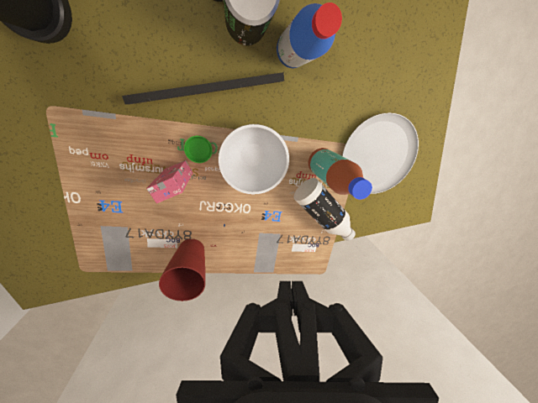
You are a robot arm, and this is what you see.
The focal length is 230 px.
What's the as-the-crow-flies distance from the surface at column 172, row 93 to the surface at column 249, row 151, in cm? 16.0
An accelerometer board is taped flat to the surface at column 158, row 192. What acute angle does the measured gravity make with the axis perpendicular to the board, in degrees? 0
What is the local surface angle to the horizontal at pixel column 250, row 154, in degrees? 0
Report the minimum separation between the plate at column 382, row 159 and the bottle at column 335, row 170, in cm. 1.1
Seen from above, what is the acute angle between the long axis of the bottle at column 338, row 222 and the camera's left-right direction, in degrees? 47
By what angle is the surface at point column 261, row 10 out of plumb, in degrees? 90
